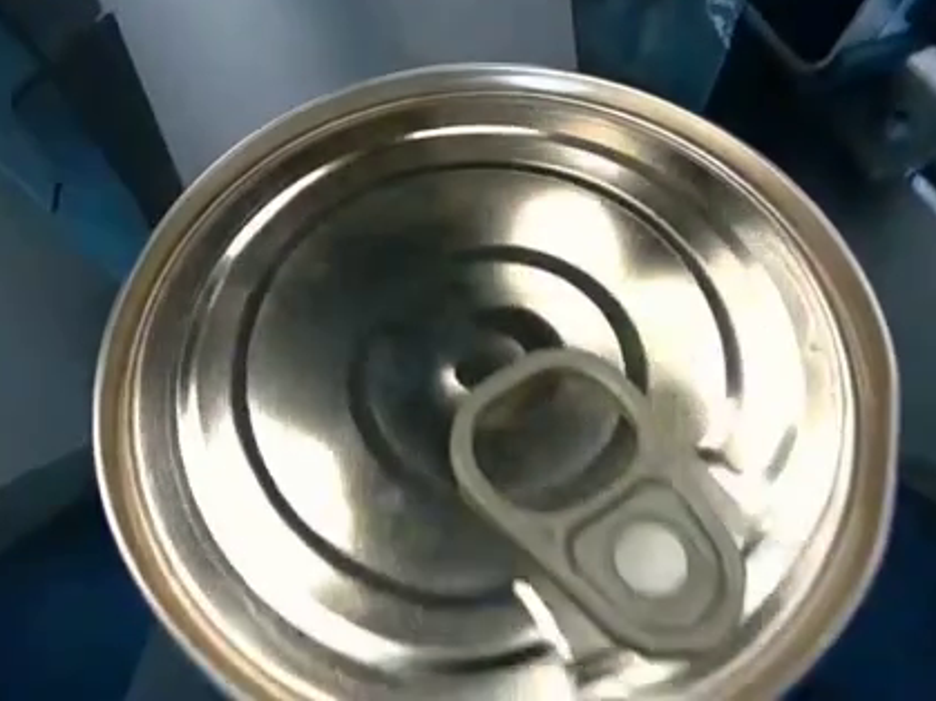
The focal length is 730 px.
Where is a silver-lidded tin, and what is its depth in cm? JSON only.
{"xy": [485, 224], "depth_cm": 8.8}
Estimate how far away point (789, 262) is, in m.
0.083
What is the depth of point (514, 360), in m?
0.082
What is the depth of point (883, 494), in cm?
7.2
